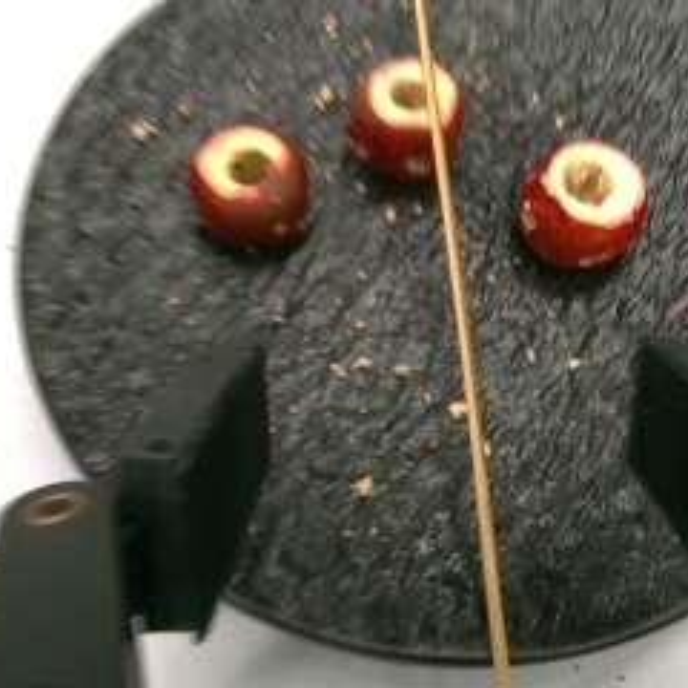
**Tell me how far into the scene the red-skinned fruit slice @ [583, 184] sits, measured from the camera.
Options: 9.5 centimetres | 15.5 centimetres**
15.5 centimetres

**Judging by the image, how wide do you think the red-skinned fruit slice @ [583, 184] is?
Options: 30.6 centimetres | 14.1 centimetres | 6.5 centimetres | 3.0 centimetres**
3.0 centimetres

